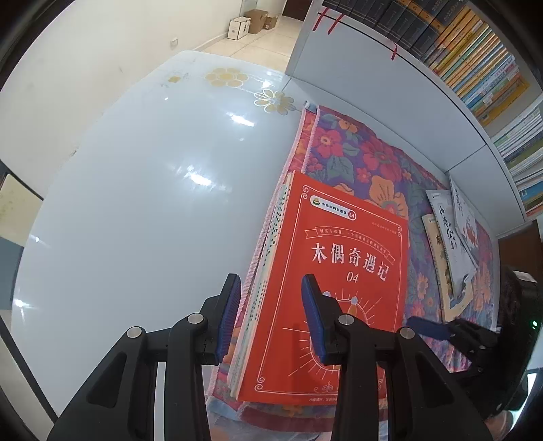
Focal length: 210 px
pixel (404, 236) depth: 8.7 inches
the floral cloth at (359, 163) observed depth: 11.8 inches
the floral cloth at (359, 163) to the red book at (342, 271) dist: 7.8 inches
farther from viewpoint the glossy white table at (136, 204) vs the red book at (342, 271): the glossy white table
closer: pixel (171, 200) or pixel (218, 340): pixel (218, 340)
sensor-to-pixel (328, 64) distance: 12.4 inches
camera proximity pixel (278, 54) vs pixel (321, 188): pixel (321, 188)
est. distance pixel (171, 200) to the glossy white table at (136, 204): 1.9 inches
